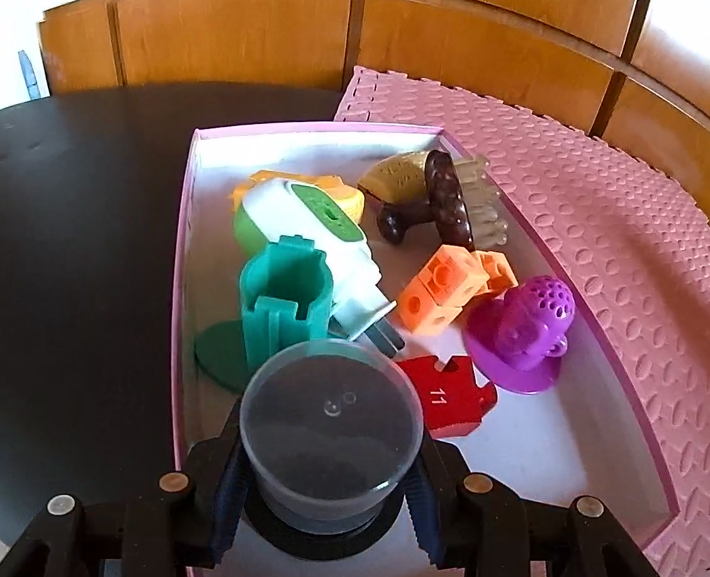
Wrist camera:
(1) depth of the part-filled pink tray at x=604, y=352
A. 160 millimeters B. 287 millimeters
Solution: A
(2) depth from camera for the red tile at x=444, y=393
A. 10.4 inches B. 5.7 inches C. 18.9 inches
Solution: B
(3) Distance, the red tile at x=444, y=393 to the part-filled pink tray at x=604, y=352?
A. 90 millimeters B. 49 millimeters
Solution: A
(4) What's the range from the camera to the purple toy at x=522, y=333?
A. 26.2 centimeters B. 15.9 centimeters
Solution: B
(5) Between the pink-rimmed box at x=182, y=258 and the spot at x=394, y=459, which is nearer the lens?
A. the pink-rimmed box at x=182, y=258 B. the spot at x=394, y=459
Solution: B
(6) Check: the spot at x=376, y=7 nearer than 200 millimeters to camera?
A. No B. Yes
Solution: A
